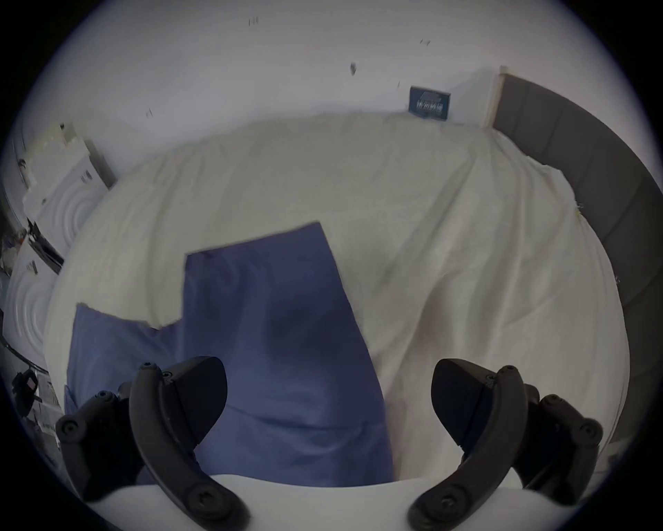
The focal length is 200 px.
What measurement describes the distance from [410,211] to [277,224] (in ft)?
0.54

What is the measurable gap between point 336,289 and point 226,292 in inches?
4.43

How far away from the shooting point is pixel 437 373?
0.08m

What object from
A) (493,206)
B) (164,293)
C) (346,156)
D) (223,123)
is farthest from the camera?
(223,123)

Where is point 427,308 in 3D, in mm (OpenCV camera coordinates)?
(85, 37, 158)

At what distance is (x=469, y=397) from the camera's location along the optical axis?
0.05 m

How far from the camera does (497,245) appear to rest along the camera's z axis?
18.4 centimetres

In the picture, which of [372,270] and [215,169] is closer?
[372,270]

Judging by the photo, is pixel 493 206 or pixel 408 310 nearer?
pixel 408 310

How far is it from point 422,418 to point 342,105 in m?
0.88

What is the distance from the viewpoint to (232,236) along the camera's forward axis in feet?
0.75

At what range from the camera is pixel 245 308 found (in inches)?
6.72

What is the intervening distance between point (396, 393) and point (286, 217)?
0.22m

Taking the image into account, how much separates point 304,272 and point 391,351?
107mm

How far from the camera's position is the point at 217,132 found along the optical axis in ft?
2.09

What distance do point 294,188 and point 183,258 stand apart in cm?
18.7

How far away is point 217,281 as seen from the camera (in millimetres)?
189

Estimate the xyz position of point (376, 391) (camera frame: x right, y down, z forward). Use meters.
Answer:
(0.033, 0.094, 0.125)

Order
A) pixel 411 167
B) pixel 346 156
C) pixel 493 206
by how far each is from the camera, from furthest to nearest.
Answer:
pixel 346 156
pixel 411 167
pixel 493 206

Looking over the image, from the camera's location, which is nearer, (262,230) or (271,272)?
(271,272)

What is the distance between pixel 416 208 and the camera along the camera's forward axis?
22.8 cm

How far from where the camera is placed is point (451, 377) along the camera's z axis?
0.216ft

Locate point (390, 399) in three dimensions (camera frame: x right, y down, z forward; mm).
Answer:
(45, 102, 123)
